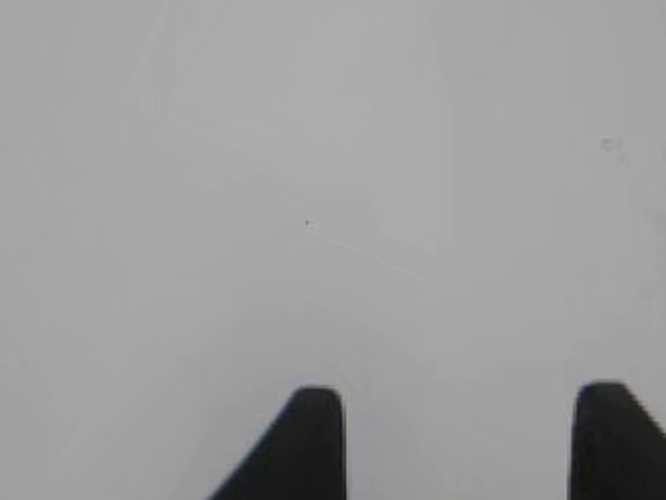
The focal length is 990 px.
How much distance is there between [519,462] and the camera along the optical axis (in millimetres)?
407

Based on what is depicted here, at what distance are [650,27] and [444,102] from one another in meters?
0.147

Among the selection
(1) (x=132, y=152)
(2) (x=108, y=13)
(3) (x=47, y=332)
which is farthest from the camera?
(2) (x=108, y=13)

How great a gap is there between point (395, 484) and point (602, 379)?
0.331ft

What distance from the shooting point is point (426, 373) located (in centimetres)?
44.0

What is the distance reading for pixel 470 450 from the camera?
0.413 m

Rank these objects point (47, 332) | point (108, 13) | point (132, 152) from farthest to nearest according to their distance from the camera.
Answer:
point (108, 13) → point (132, 152) → point (47, 332)

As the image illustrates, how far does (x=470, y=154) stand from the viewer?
1.746ft

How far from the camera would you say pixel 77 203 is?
53.5 cm

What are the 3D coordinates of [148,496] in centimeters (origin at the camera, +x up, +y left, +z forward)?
(-9.7, 7.2, 41.7)

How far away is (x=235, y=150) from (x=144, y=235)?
7.2 cm

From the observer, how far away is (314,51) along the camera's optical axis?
0.607 meters

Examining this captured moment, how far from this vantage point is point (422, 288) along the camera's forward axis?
473mm

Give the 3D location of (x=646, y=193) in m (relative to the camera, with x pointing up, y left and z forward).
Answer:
(0.029, -0.162, 0.500)

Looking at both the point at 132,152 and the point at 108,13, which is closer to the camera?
the point at 132,152

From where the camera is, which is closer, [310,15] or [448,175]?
[448,175]

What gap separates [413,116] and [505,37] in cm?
9.2

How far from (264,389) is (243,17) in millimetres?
287

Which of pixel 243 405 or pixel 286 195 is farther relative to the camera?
pixel 286 195

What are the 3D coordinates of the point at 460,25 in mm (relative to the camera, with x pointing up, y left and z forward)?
(141, -80, 614)

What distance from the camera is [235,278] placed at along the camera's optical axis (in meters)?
0.489

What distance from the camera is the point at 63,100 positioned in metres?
0.596

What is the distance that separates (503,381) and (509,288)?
5.2cm
